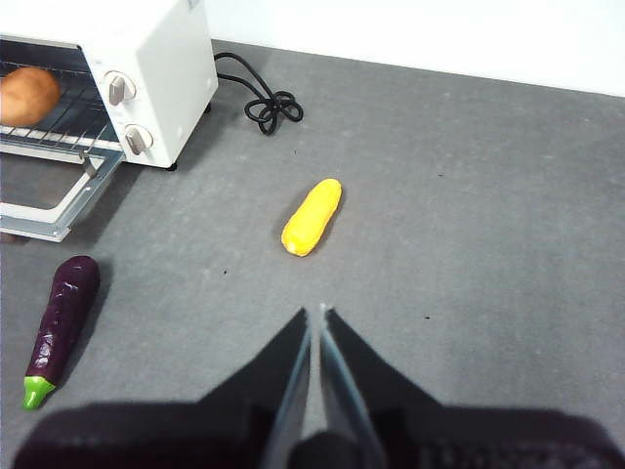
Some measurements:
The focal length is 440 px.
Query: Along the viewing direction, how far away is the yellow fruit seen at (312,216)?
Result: ~54.8 centimetres
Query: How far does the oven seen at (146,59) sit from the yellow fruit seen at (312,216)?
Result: ~25.7 centimetres
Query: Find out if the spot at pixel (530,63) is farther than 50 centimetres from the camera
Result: yes
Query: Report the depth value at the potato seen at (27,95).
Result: ~53.7 centimetres
